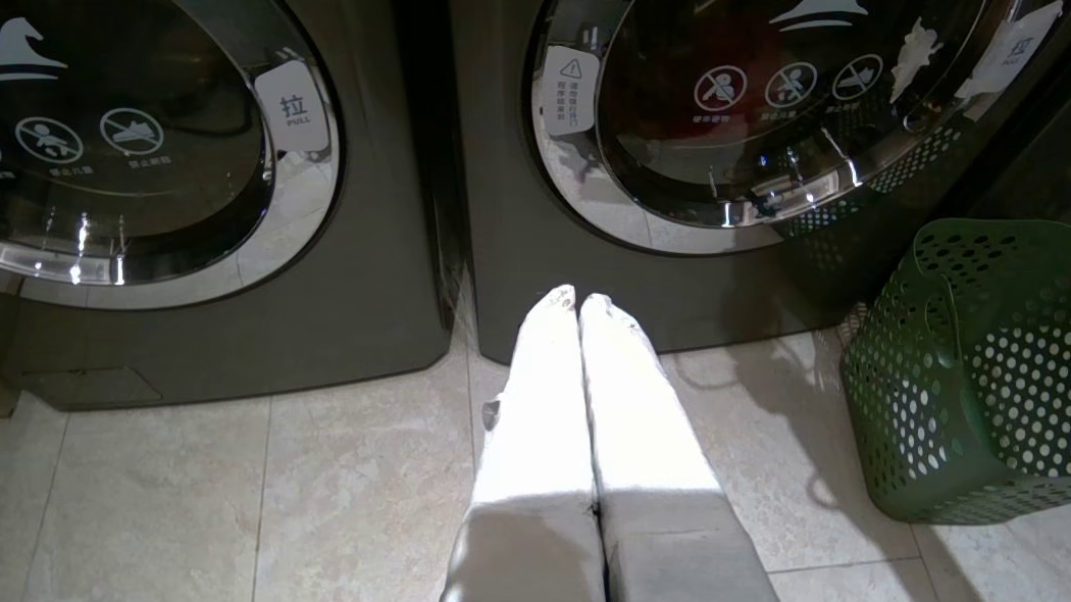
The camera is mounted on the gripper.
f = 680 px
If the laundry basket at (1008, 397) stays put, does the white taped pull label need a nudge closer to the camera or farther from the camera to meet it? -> Farther.
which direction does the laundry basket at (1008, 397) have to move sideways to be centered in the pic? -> Left.
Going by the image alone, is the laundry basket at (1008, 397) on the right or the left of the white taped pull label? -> Right.
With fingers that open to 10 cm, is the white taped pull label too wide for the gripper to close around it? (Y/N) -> N.
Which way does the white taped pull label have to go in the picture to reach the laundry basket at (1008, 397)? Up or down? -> Down.
